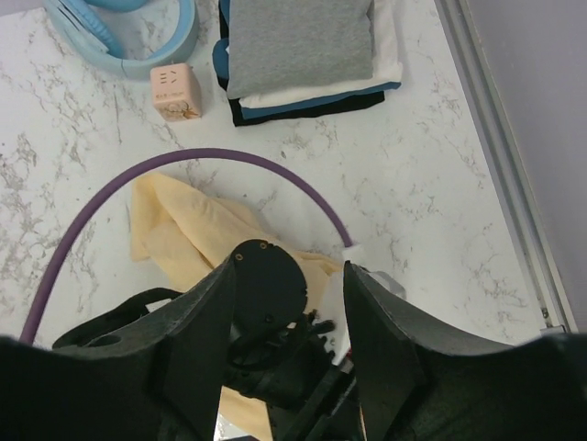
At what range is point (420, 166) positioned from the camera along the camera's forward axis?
0.502m

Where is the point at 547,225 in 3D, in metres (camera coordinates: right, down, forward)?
(0.363, 0.006, 0.505)

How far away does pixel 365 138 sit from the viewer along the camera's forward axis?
515 mm

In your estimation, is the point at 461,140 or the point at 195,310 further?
the point at 461,140

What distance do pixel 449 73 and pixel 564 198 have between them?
0.768ft

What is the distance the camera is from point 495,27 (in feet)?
1.747

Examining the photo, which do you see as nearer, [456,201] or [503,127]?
[456,201]

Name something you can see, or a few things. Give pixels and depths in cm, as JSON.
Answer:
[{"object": "yellow t-shirt", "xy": [179, 221], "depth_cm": 44.4}]

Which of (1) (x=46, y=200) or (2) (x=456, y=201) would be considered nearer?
(2) (x=456, y=201)

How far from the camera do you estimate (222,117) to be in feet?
1.753

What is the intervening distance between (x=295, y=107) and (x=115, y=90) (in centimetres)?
29.1

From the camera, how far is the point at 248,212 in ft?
1.583

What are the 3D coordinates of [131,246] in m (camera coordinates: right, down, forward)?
(-0.225, 0.036, 0.501)

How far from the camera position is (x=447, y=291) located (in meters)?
0.469

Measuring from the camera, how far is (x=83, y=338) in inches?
8.22

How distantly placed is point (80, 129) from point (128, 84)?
4.00 inches

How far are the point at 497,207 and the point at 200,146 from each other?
0.427 meters

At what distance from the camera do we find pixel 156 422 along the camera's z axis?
0.068 m
